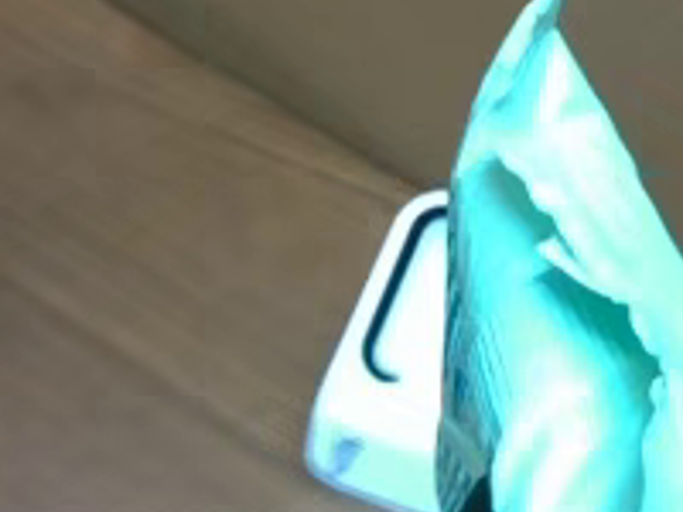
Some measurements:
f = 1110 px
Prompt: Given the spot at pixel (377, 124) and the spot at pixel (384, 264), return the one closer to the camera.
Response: spot at pixel (384, 264)

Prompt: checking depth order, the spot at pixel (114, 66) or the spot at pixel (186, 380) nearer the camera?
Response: spot at pixel (186, 380)

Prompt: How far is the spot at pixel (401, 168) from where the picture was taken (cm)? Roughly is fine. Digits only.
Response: 63

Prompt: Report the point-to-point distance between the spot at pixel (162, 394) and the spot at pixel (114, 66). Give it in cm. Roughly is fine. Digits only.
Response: 21

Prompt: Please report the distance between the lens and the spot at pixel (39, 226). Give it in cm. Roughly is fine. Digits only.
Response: 60

